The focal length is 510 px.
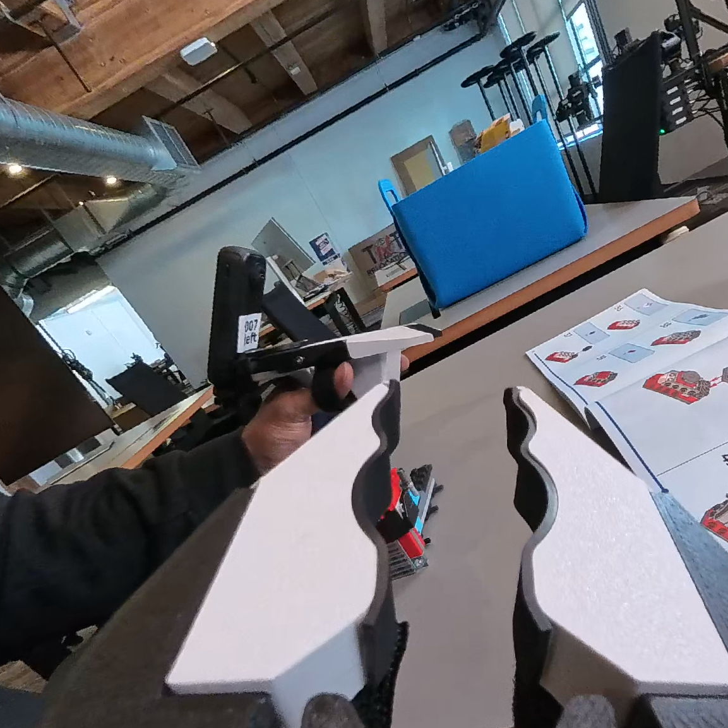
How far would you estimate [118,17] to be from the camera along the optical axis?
4532 mm

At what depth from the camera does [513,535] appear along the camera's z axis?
0.252 meters

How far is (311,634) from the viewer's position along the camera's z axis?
0.217ft

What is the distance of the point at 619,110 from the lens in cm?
143.9

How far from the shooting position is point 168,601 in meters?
0.075

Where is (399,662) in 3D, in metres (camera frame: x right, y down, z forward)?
(0.017, 0.137, 0.215)

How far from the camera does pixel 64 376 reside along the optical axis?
228.8cm

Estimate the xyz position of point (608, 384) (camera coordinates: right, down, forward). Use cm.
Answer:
(16.7, 1.6, 32.0)

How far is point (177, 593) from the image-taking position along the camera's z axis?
2.99 inches

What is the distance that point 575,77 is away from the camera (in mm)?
3128

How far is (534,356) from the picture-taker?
46.6 centimetres

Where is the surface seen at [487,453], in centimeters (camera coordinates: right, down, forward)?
(9.1, 6.7, 35.1)
